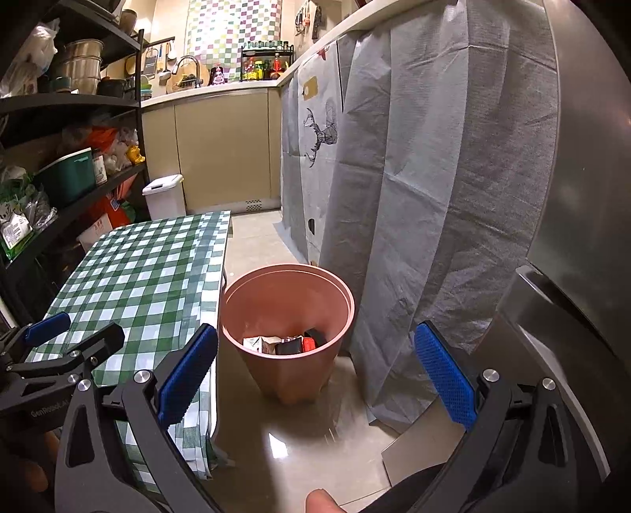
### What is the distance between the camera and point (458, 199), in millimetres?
Roughly 220 millimeters.

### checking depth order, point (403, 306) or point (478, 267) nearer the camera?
Point (478, 267).

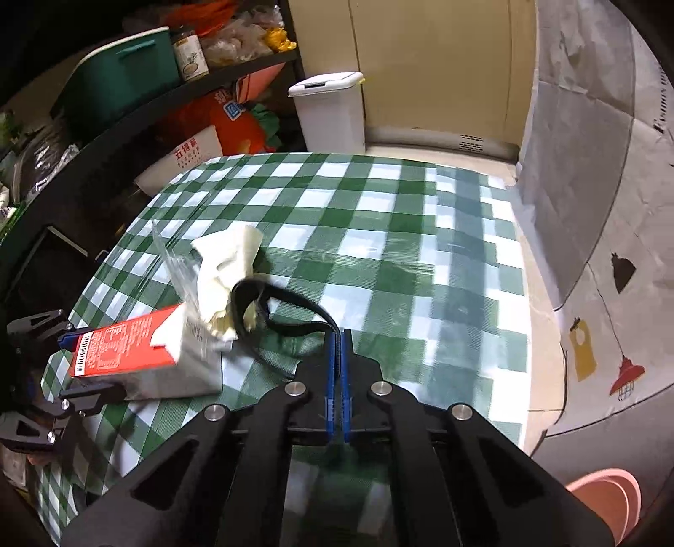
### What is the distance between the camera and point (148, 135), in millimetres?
Roughly 419 millimeters.

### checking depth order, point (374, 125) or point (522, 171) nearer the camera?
Point (522, 171).

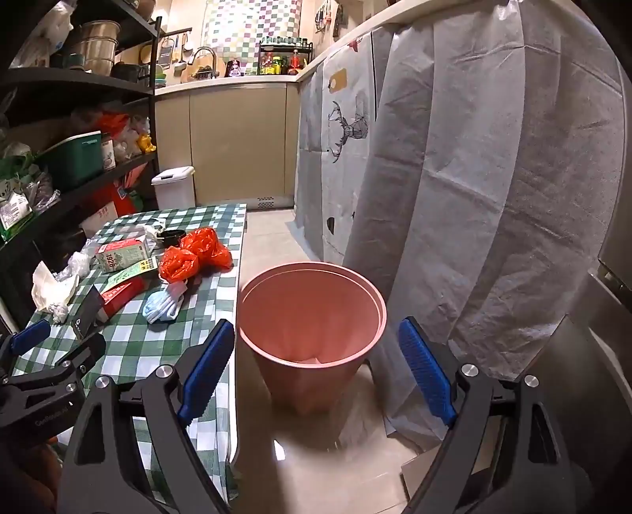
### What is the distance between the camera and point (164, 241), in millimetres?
Roughly 436 millimeters.

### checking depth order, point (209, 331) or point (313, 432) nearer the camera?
Point (209, 331).

